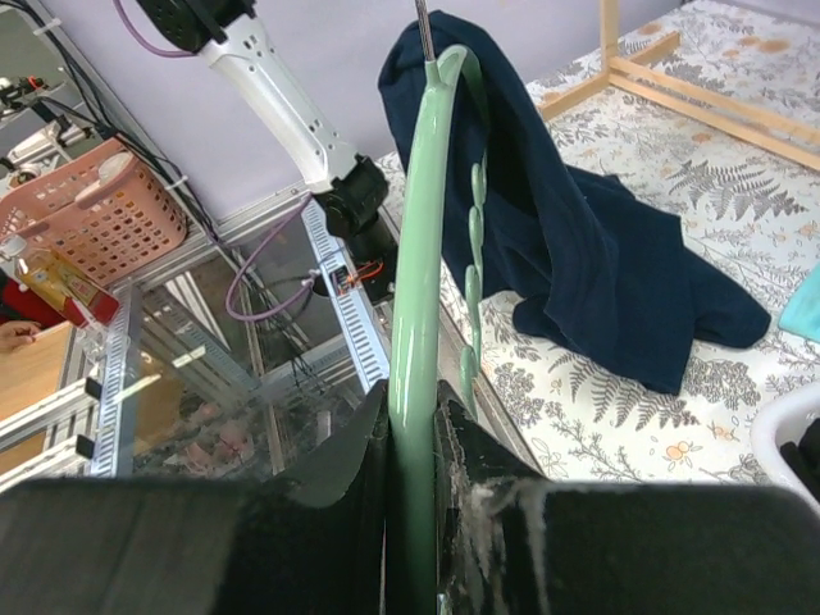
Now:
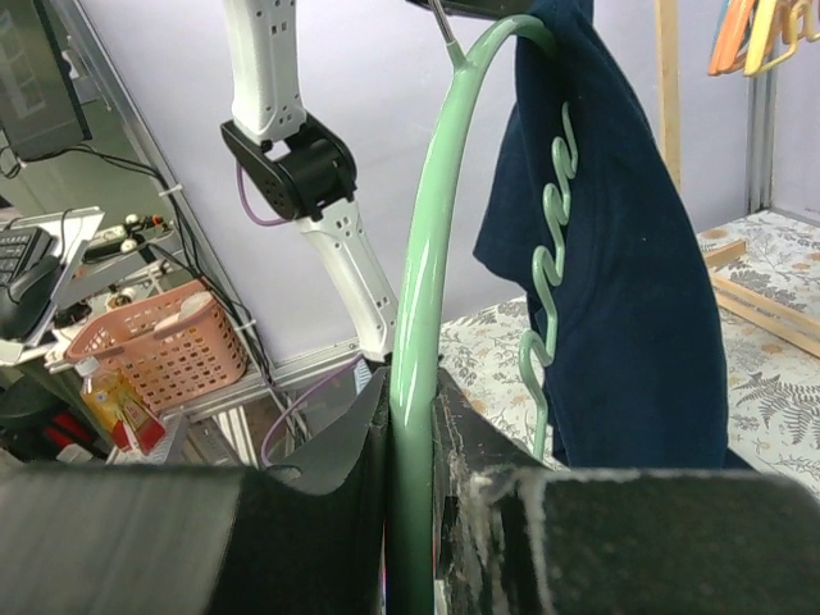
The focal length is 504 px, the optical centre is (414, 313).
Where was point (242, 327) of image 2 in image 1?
[174, 185]
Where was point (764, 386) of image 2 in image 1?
[693, 172]
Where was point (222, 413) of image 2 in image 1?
[173, 279]
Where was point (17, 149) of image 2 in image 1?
out of view
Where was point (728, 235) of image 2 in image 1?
[662, 28]
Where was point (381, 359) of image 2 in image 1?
[329, 189]
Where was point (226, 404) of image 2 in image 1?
[175, 269]
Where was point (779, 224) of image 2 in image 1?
[712, 12]
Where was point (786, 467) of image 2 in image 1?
[709, 239]
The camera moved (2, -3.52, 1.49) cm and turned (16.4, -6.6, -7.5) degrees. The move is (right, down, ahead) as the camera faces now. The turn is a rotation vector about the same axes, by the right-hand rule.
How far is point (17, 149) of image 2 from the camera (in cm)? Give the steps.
Match in image 1: out of view, so can't triangulate
Estimated depth: about 74.2 cm
